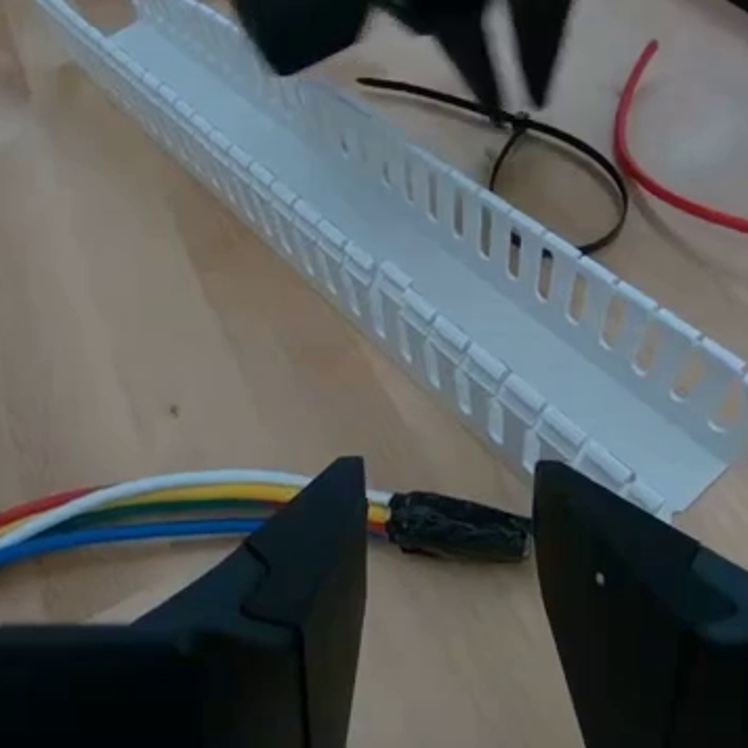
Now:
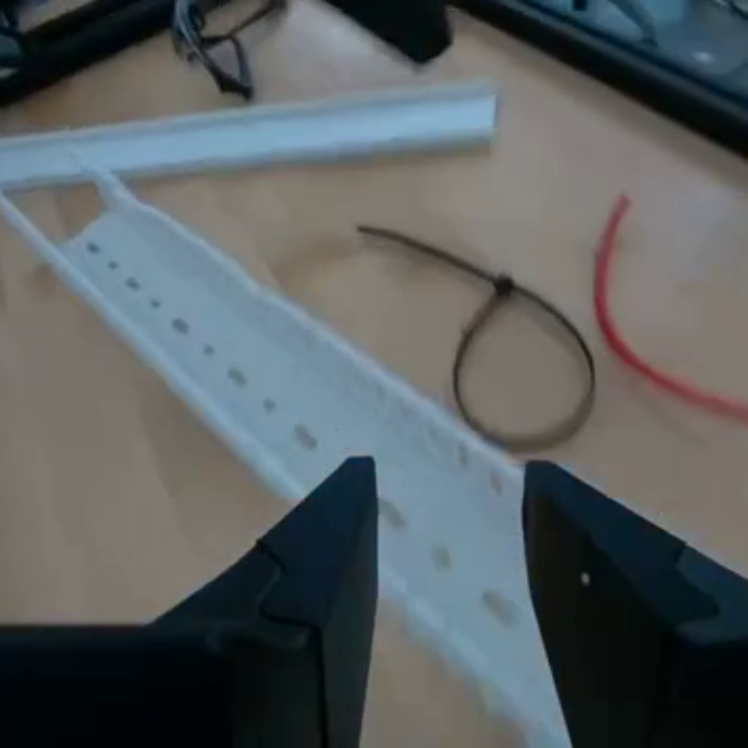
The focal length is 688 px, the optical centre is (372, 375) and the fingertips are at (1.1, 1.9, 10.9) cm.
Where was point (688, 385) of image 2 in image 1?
[702, 204]
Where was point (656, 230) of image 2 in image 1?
[679, 77]
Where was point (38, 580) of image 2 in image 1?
[70, 356]
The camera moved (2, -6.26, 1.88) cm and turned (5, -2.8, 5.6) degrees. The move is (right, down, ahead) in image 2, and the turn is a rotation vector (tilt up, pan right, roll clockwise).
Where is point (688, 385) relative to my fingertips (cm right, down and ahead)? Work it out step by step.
Match in image 1: (702, 204)
Lens distortion: small
Without the rotation = (702, 204) rotated by (-5, 2.8, -5.6) degrees = (722, 230)
Disparity in y = 230 - 385 = -155 px
Pixels from centre = 230 - 375 = -145 px
Depth = (focal length * move down - pixels from centre * move ahead) / disparity = (688 * (-6.26) - (-145) * 1.88) / (-155) = (-4306.88 - (-272.6)) / (-155) = -4034.28 / (-155) = 26.0 cm
Right of the camera = (x - centre x) * depth / focal length = (688 - 372) * 26.0 / 688 = 11.9 cm
Down from the camera = (y - centre y) * depth / focal length = (385 - 375) * 26.0 / 688 = 0.4 cm
Offset = (right, down, depth) - fingertips = (11.9, 0.4, 26.0) - (1.1, 1.9, 10.9) = (10.8, -1.5, 15.1) cm
Between the fingers? no
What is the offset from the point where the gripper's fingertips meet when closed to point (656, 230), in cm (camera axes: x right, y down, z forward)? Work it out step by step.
Match in image 1: (679, 77)
Lens distortion: small
Without the rotation = (679, 77) rotated by (-5, 2.8, -5.6) degrees = (681, 111)
Disparity in y = 111 - 230 = -119 px
Pixels from centre = 111 - 375 = -264 px
Depth = (focal length * move down - pixels from centre * move ahead) / disparity = (688 * (-6.26) - (-264) * 1.88) / (-119) = (-4306.88 - (-496.32)) / (-119) = -3810.56 / (-119) = 32.0 cm
Right of the camera = (x - centre x) * depth / focal length = (656 - 372) * 32.0 / 688 = 13.2 cm
Down from the camera = (y - centre y) * depth / focal length = (230 - 375) * 32.0 / 688 = -6.7 cm
Offset = (right, down, depth) - fingertips = (13.2, -6.7, 32.0) - (1.1, 1.9, 10.9) = (12.1, -8.6, 21.1) cm
Between the fingers? no
